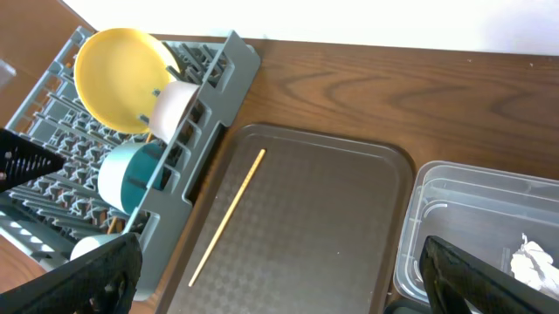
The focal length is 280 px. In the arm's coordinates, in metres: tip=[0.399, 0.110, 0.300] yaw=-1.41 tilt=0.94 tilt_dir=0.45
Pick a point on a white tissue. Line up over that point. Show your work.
White tissue: pixel (534, 270)
Going straight down, the gripper lands at: (364, 285)
Error right in the image ≈ 0.170 m
Error up in the image ≈ 0.014 m
Image right, in the arm's axes = (cos(yaw), sin(yaw)) = (cos(-1.41), sin(-1.41)) = (0.160, -0.987)
Image up, in the arm's axes = (-sin(yaw), cos(yaw)) = (0.987, 0.160)
Move = error right × image right + error up × image up = 0.170 × (0.160, -0.987) + 0.014 × (0.987, 0.160) = (0.041, -0.166) m
Target = tip + move = (0.399, 0.110) + (0.041, -0.166) = (0.440, -0.056) m
Length of the move = √(0.041² + (-0.166)²) = 0.171 m
Lined up already (within 0.02 m)? 0.171 ≥ 0.02, so no
